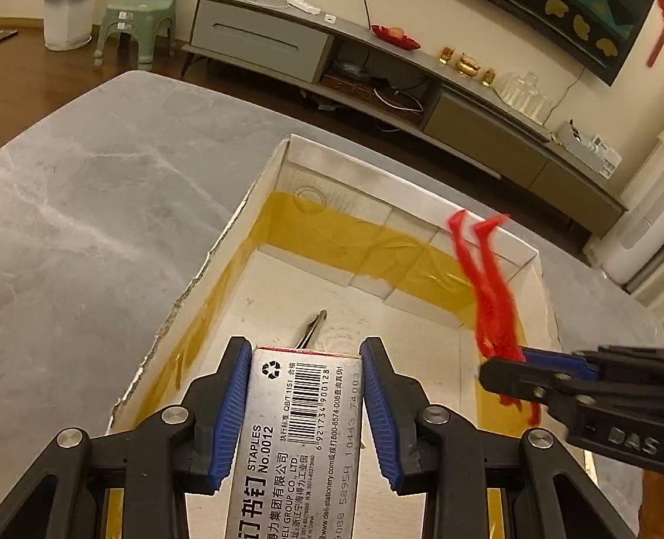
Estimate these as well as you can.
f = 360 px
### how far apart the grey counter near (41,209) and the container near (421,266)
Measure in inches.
They're about 13.8 in apart.

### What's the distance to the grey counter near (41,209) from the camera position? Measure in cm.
Its depth is about 25.3 cm.

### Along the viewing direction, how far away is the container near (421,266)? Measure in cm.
Close to 29.2 cm.

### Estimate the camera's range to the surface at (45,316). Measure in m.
Roughly 0.202 m from the viewpoint.

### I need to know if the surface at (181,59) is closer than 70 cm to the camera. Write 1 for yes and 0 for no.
0

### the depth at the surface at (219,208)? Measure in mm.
335 mm or so.

